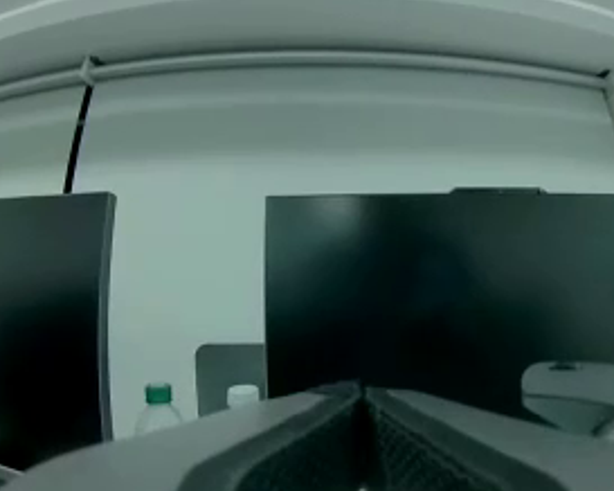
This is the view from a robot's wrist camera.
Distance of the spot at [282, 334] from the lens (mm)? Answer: Approx. 323 mm
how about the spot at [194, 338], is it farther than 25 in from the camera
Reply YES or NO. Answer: YES
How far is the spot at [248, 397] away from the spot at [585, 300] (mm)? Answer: Approx. 418 mm
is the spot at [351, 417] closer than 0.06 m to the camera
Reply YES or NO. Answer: NO
